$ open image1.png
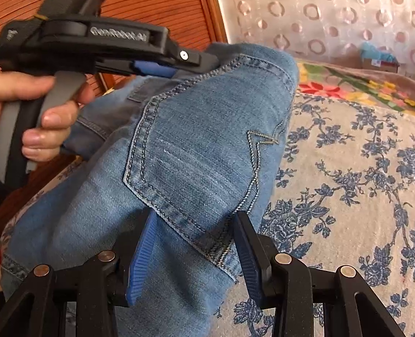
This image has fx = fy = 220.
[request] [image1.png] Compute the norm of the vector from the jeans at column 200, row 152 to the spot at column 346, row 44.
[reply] Roughly 76.8 inches
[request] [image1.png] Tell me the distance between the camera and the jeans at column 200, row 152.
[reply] Roughly 4.9 inches
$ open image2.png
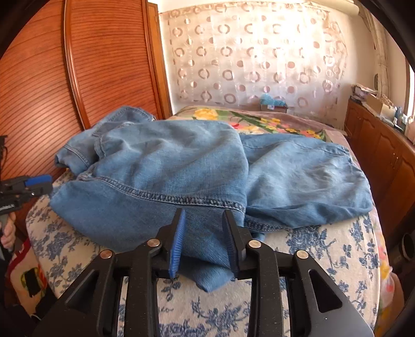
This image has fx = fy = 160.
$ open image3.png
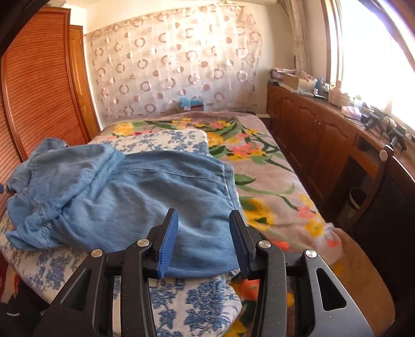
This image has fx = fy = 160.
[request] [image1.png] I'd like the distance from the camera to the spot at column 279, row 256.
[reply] Roughly 3.1 inches
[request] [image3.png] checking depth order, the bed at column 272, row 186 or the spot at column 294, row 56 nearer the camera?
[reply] The bed at column 272, row 186
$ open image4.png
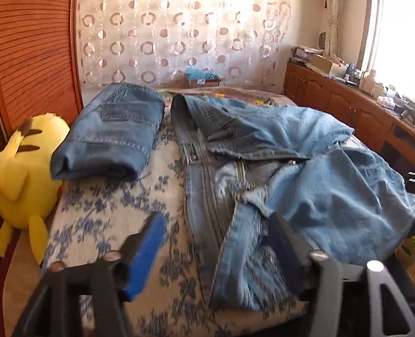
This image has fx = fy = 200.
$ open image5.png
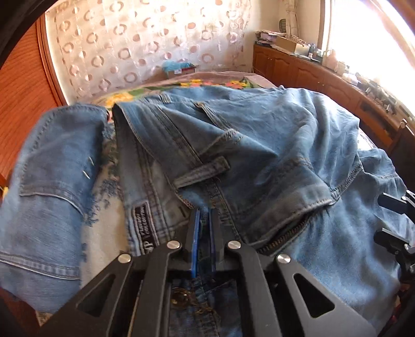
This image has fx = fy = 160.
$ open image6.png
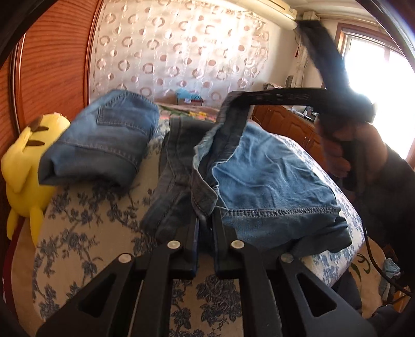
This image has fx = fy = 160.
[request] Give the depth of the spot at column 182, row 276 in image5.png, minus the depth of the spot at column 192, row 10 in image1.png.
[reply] -34.2 inches
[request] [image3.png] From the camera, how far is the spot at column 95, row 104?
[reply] Roughly 71.7 inches
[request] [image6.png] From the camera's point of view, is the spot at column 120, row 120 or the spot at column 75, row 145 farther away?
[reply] The spot at column 120, row 120
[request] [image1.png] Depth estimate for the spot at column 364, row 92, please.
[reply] Roughly 31.0 inches
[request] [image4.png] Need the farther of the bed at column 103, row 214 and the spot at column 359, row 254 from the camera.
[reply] The bed at column 103, row 214
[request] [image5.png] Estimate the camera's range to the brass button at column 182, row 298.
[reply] Roughly 3.3 inches
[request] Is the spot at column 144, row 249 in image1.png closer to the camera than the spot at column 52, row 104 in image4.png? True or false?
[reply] True
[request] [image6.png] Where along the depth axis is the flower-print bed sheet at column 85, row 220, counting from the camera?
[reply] Roughly 5.7 inches
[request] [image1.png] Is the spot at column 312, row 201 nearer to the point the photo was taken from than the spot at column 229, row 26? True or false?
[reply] True
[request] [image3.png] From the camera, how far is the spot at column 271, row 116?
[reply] Roughly 73.3 inches
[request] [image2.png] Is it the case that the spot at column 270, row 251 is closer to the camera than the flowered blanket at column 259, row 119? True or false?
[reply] True
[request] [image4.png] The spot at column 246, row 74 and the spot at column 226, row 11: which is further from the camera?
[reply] The spot at column 246, row 74
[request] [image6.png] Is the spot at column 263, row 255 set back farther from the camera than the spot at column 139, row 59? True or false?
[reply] False
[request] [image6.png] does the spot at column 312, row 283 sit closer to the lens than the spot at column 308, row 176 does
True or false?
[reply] True
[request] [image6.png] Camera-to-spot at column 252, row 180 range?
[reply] Roughly 8.6 inches
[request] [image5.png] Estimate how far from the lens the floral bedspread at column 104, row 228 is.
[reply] Roughly 4.9 inches
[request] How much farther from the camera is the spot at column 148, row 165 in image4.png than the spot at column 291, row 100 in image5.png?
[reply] 4.1 inches
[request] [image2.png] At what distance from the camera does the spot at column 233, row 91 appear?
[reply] Roughly 71.2 inches
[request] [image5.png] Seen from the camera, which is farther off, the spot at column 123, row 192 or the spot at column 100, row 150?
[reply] The spot at column 100, row 150
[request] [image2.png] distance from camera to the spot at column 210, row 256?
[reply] Roughly 4.4 inches
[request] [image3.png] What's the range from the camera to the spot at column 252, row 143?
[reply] Roughly 36.4 inches
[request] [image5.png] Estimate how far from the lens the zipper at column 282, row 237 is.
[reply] Roughly 3.9 inches
